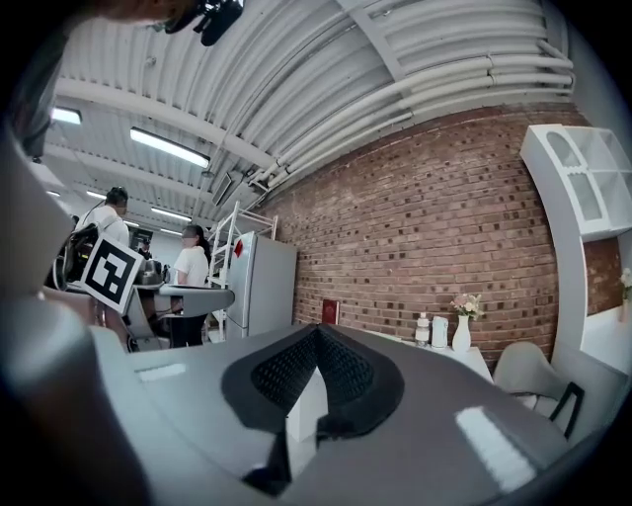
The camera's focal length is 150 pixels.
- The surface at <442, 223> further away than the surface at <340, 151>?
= No.
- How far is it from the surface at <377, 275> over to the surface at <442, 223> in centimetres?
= 57.5
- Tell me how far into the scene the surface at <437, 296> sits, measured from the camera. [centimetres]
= 75.2
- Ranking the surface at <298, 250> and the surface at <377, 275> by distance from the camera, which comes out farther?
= surface at <298, 250>
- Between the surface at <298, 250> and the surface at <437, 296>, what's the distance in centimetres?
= 138.8
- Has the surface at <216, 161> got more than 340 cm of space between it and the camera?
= No.
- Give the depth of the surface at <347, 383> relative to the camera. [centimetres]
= 6.6
